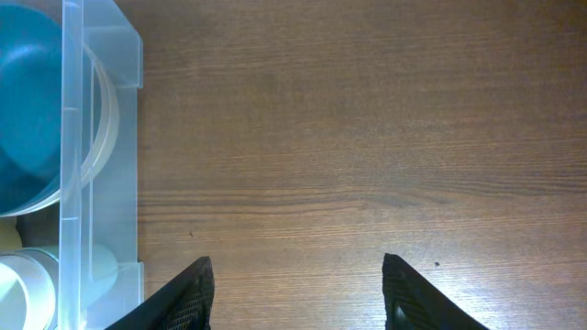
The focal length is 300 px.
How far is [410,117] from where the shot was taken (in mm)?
349

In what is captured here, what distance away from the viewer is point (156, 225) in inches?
13.42

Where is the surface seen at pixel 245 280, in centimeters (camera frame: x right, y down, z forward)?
(-5.1, 13.1, 33.4)

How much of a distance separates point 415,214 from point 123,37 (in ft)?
1.228

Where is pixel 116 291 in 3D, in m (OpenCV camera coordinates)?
(-0.168, 0.122, 0.283)

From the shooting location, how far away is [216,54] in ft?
1.179

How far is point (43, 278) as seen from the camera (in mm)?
223

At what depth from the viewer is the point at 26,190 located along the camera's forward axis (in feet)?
1.031

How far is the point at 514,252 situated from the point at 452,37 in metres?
0.262

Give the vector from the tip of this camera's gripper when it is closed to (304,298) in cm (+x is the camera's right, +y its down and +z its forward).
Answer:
(1.5, 11.5, 23.7)

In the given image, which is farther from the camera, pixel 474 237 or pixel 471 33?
pixel 471 33

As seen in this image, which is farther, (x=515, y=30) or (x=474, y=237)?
(x=515, y=30)

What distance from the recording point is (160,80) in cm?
35.7

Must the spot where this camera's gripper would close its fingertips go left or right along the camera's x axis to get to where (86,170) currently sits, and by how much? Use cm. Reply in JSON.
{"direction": "left", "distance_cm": 15.6}

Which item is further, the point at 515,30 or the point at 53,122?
the point at 515,30

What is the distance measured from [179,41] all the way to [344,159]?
24.5cm

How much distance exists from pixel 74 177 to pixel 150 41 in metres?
0.217

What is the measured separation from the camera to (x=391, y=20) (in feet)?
1.186

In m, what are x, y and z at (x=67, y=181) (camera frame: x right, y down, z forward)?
(-0.162, 0.013, 0.213)

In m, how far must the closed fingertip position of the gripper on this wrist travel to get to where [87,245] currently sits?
0.207

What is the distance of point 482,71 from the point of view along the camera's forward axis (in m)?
0.354

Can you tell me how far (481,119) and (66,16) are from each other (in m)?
0.420

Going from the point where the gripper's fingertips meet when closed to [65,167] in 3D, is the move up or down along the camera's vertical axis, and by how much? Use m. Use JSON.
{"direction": "up", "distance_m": 0.033}

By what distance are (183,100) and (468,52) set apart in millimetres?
347

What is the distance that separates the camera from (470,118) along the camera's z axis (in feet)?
1.144
